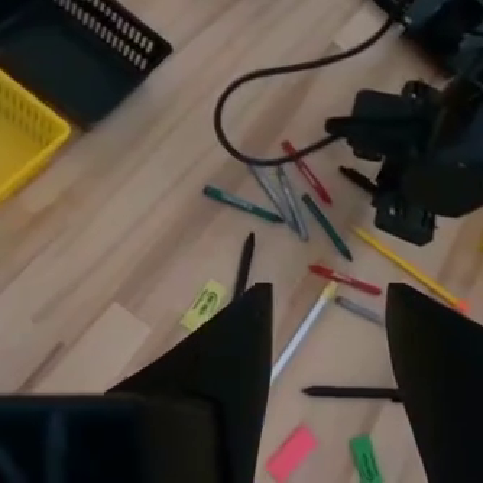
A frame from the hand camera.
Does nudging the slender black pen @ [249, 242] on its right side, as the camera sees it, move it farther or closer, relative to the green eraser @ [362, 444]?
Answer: farther
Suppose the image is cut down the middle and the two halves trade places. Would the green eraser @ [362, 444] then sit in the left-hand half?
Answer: yes
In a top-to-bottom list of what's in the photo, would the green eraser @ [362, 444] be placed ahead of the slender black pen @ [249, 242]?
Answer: no
